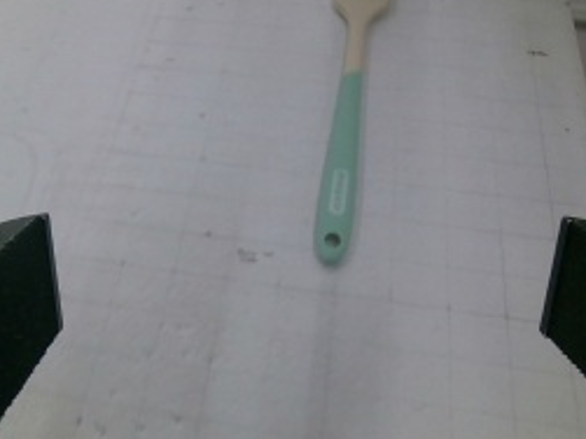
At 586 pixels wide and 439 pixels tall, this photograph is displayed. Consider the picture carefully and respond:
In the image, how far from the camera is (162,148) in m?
0.253

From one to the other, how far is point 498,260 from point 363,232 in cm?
6.0

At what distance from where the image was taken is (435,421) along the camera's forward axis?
20.0cm

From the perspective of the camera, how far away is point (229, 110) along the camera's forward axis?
0.265 meters

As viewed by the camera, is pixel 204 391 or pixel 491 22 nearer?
pixel 204 391

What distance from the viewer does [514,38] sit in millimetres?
293

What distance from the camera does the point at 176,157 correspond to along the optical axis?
0.823ft

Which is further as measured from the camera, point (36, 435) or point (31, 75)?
point (31, 75)

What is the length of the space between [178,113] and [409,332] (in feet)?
0.515

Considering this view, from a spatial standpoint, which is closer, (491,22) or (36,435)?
(36,435)

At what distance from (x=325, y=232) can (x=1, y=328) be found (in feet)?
0.552

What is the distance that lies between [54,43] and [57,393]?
7.87 inches

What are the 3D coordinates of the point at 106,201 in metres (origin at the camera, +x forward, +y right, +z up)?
(0.238, -0.090, 0.008)

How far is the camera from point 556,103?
27.2 centimetres

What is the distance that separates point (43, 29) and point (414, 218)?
0.241 metres

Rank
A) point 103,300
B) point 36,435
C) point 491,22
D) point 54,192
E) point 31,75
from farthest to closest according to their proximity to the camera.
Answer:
point 491,22
point 31,75
point 54,192
point 103,300
point 36,435

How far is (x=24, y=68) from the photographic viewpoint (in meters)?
0.276

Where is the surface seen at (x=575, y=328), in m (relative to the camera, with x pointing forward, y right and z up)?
(0.094, 0.049, -0.019)

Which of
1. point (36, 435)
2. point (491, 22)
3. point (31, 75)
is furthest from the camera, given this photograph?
point (491, 22)

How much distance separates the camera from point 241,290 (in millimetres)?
221

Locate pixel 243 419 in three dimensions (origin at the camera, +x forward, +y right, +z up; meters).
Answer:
(0.197, -0.019, -0.077)

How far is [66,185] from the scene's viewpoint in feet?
0.793

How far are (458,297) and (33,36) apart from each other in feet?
0.898
